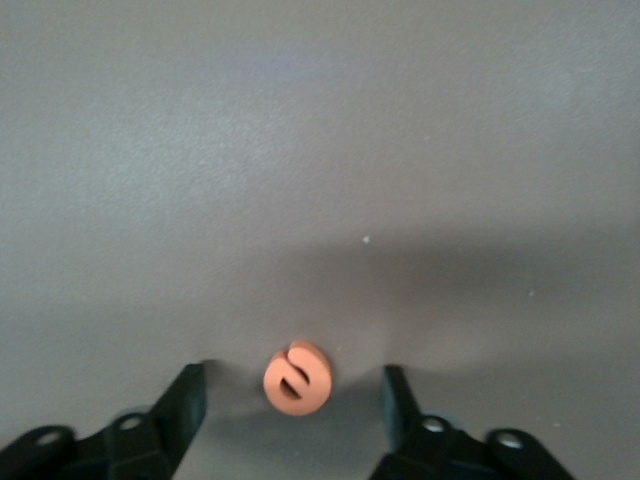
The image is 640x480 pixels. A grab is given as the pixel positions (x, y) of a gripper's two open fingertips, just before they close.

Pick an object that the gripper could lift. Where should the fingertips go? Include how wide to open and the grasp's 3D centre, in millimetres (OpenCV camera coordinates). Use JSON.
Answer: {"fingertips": [[239, 360], [358, 394]], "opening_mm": 49, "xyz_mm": [-9, 54, 152]}

